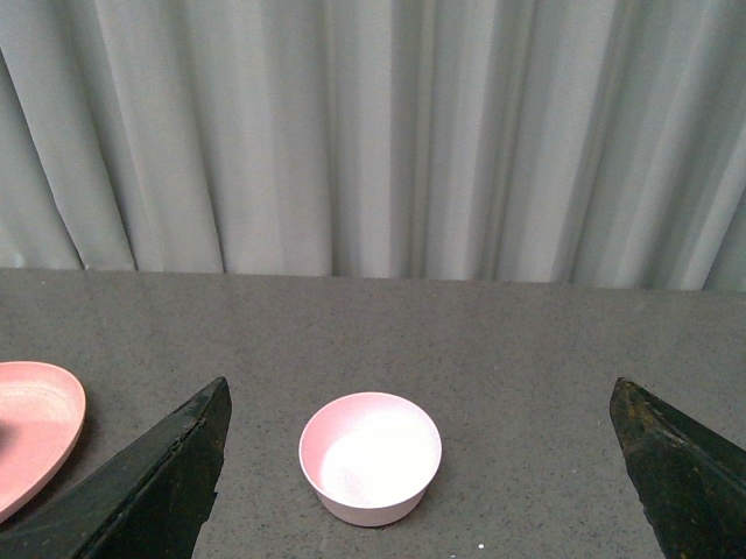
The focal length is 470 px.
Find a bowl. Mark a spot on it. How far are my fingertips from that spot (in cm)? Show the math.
Where the fingertips would meet: pixel (410, 389), depth ≈ 10.0 cm
Bowl: pixel (371, 457), depth ≈ 43.9 cm
Ahead = object depth - fingertip depth = 43.9 - 10.0 = 33.9 cm
Right of the fingertips ≈ -1.0 cm
Down from the fingertips ≈ 14.1 cm
Straight-line distance = √(ahead² + right² + down²) = √(33.9² + (-1.0)² + 14.1²) = 36.7 cm
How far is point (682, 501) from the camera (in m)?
0.079
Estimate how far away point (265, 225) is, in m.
0.708
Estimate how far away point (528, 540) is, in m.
0.371
